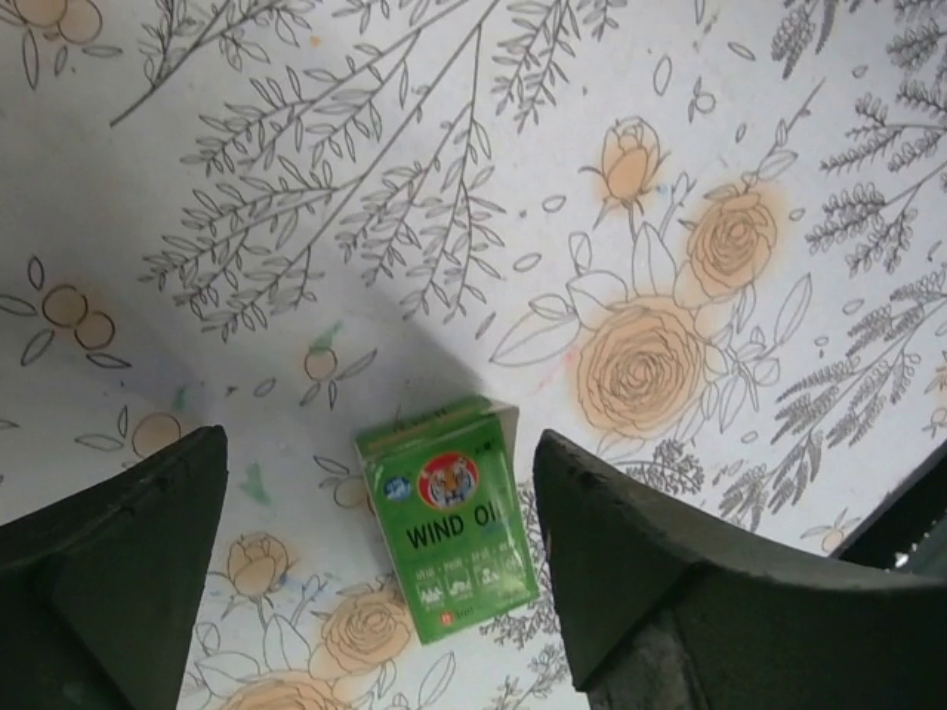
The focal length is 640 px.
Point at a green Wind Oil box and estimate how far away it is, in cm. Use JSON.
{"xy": [435, 457], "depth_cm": 15.1}
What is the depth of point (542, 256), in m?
0.16
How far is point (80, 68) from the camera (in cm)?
12.7
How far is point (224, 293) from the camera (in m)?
0.15
